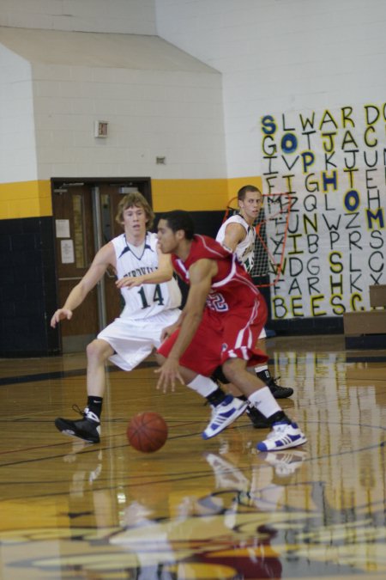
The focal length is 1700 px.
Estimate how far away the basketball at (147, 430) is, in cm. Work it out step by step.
Edge pixels: (126, 432), (168, 432)
Real size: about 25.4 cm
Size in pixels = 168 - 126 = 42 px
Distance from the camera = focal length * real size / size in pixels = 1700 * 25.4 / 42 = 1028.1 cm
